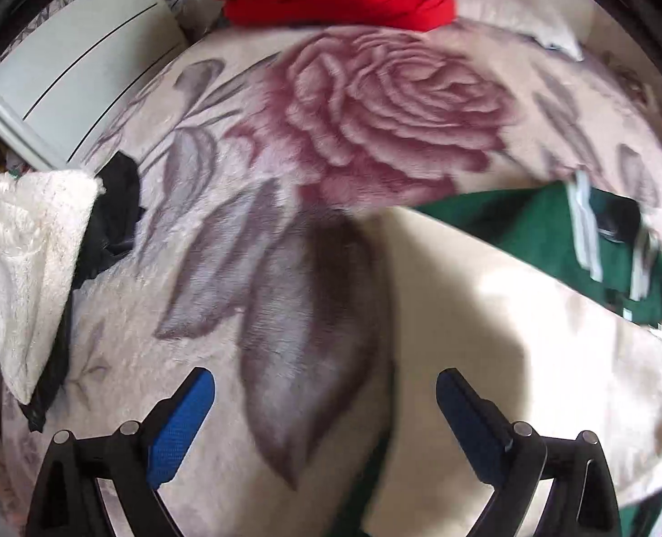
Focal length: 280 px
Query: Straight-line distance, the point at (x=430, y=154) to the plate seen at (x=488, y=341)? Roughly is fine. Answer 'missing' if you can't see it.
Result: missing
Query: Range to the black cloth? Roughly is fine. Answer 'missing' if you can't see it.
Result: Estimated at 26 centimeters.
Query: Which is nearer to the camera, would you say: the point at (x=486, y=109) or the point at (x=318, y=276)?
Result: the point at (x=318, y=276)
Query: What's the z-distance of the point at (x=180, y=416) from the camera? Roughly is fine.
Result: The depth is 7 centimeters.
